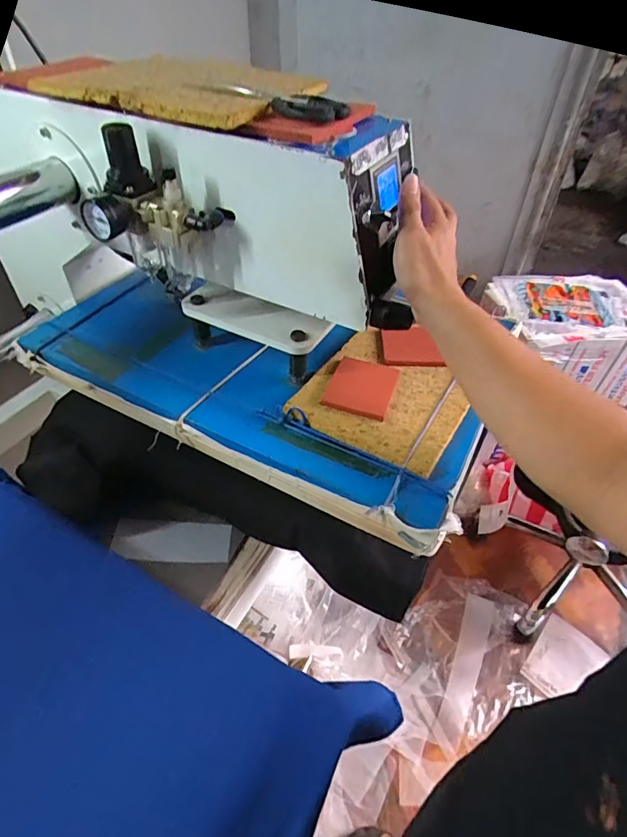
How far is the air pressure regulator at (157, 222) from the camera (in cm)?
47.6
